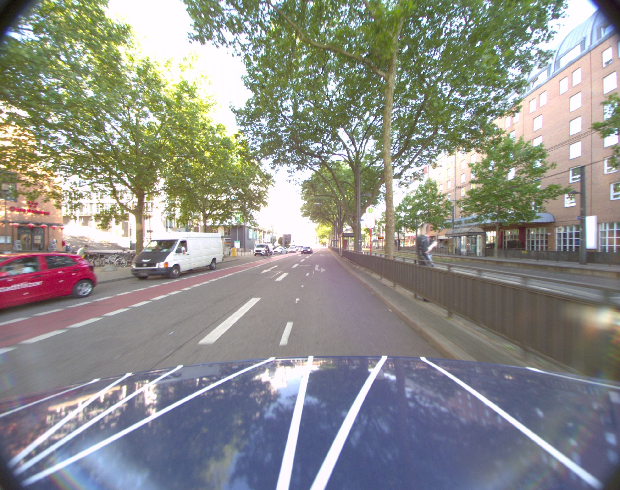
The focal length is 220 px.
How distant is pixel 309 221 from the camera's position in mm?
41305

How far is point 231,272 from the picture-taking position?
14.3 metres

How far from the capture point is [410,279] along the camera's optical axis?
552 centimetres

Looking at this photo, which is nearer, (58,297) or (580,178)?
(58,297)

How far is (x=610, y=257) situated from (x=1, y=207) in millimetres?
53465

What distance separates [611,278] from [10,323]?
21573 millimetres

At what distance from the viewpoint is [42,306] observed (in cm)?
653

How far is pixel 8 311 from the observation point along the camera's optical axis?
5.27 metres

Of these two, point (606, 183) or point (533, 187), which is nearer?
point (533, 187)

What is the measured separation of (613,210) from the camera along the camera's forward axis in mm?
21706

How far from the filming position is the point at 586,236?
23789 millimetres

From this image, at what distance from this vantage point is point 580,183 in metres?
24.4

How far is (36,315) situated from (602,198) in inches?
1633

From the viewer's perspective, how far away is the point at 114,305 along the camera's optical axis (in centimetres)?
645

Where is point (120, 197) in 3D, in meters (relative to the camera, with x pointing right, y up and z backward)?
(-17.70, 4.67, -20.21)

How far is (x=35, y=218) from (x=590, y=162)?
64.4 m

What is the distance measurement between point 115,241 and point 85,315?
194 ft

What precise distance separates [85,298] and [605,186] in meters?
41.2

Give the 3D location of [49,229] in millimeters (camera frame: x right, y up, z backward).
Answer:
(-34033, 2335, -28348)

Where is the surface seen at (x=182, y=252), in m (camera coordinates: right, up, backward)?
(-6.68, -0.27, -11.33)

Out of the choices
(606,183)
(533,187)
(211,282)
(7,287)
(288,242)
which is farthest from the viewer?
(288,242)

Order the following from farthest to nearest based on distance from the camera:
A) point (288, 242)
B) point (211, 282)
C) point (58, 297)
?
point (288, 242) > point (211, 282) > point (58, 297)

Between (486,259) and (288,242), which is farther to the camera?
(288,242)
